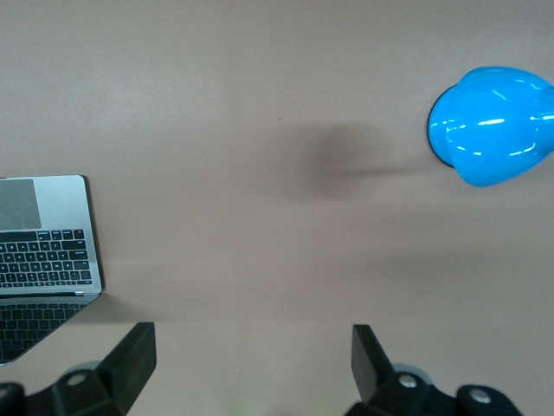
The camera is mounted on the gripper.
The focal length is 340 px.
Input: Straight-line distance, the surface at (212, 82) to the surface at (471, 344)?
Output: Around 25.7 inches.
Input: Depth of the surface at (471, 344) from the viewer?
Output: The surface at (471, 344) sits about 24.4 inches away.
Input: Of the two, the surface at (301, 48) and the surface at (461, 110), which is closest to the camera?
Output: The closer one is the surface at (461, 110).
